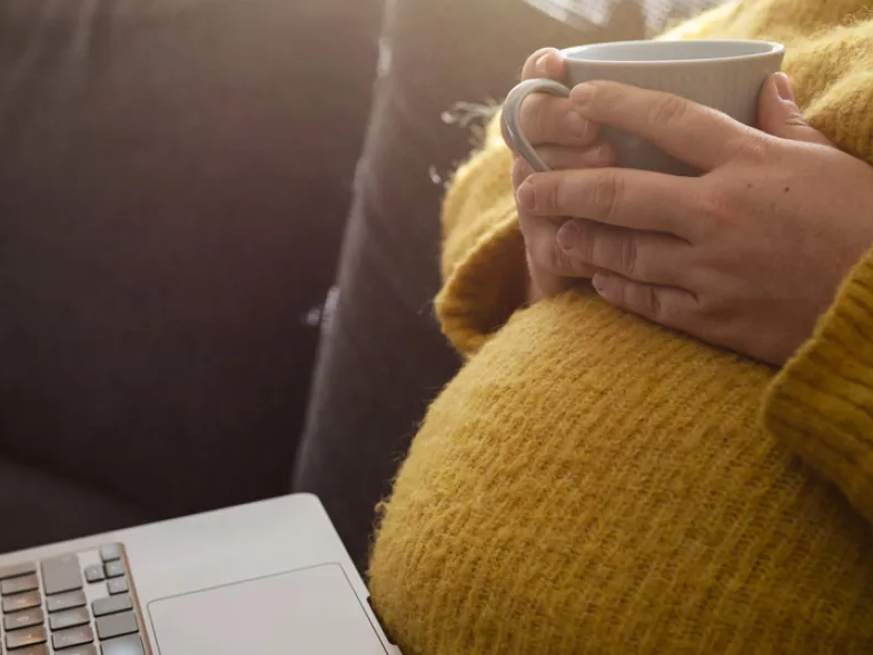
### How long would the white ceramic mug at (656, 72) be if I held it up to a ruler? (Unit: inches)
Approximately 4.5 inches.

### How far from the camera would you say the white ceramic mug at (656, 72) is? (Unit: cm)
Approximately 69.9 centimetres.

